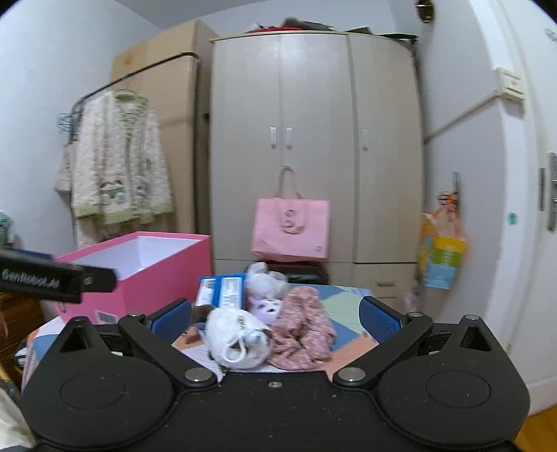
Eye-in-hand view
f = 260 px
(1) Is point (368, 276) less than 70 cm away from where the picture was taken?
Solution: no
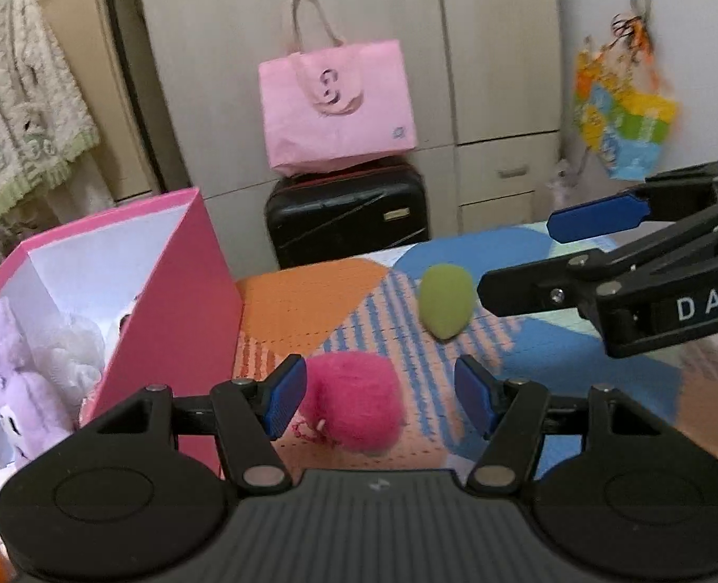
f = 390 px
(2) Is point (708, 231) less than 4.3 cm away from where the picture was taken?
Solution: no
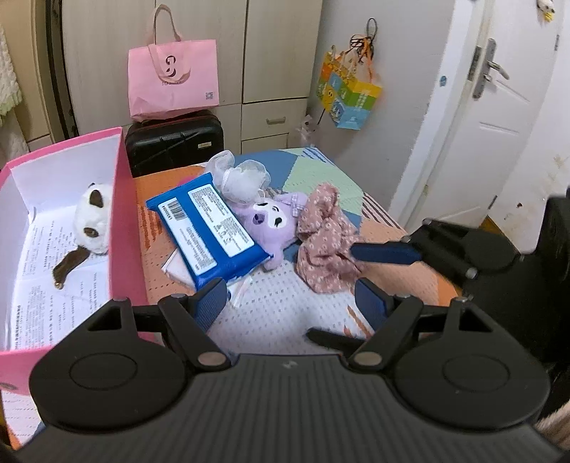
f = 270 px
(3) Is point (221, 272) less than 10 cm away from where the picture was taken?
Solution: no
